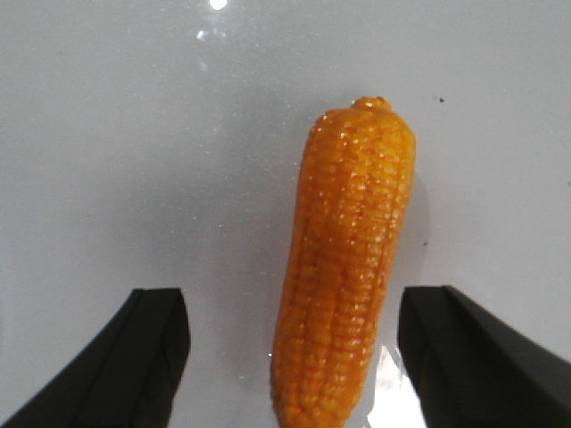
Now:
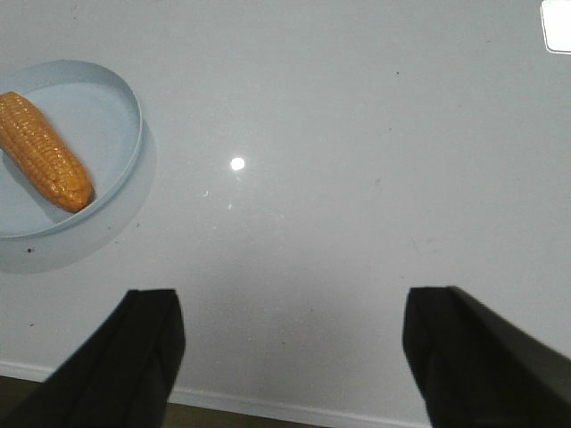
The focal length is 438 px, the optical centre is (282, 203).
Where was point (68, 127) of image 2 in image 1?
out of view
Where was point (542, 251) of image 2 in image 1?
out of view
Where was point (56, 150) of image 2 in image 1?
out of view
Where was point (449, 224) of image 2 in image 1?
out of view
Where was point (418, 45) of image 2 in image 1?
[486, 22]
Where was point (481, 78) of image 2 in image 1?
out of view
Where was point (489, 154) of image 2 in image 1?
out of view
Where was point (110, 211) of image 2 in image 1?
out of view
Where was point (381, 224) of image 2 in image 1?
out of view
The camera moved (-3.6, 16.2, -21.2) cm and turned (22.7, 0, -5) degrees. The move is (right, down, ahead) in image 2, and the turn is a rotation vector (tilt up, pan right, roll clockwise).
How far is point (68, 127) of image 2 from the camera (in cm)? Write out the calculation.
Same point in image 1: out of view, so can't triangulate
Depth by eye ≈ 41.0 cm
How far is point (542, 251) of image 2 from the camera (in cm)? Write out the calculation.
Same point in image 1: out of view, so can't triangulate
Depth by eye ≈ 32.7 cm
